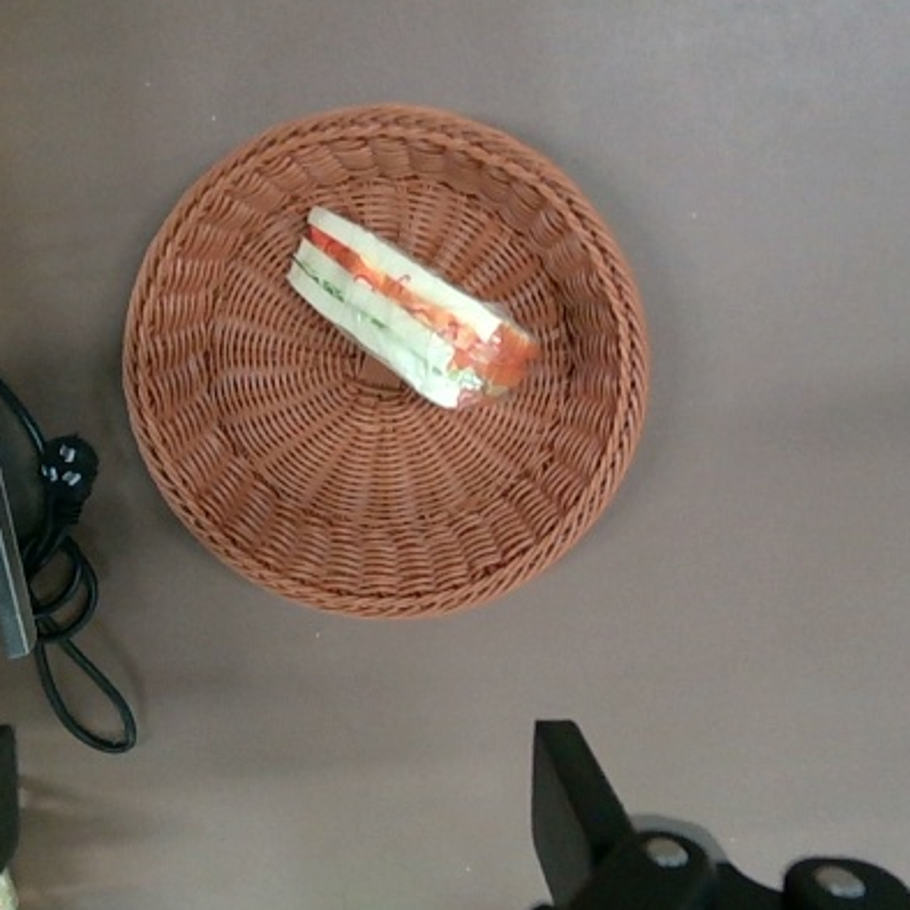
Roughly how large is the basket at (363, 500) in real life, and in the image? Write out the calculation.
Real size: about 29.0 cm
Edges: (202, 178), (570, 545)
Size in the image = sqrt((570 - 202)^2 + (545 - 178)^2) = 520 px
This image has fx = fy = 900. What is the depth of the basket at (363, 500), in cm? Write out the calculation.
Distance from the camera = focal length * real size / size in the image = 900 * 29.0 / 520 = 50.2 cm
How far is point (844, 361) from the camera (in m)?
0.55
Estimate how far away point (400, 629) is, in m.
0.60
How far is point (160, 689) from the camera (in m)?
0.62
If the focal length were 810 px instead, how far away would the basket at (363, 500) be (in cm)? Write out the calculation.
Distance from the camera = focal length * real size / size in the image = 810 * 29.0 / 520 = 45.2 cm
